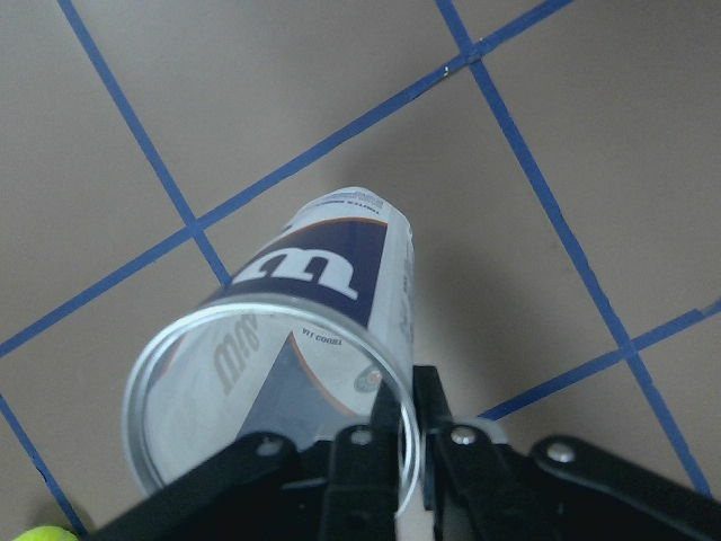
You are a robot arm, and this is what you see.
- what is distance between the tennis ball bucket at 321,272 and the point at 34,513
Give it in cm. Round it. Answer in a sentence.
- The vector from the tennis ball bucket at 321,272 to the point at 34,513 has a length of 46 centimeters.
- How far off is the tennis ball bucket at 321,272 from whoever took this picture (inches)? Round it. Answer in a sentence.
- The tennis ball bucket at 321,272 is at a depth of 7 inches.
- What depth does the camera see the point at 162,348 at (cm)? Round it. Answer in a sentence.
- From where the picture was taken, the point at 162,348 is about 17 centimeters away.
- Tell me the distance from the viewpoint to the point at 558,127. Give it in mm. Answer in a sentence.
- In camera coordinates, the point at 558,127 has a depth of 367 millimeters.
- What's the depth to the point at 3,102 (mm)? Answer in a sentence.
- Looking through the camera, the point at 3,102 is about 419 millimeters away.
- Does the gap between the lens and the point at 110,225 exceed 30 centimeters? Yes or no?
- yes
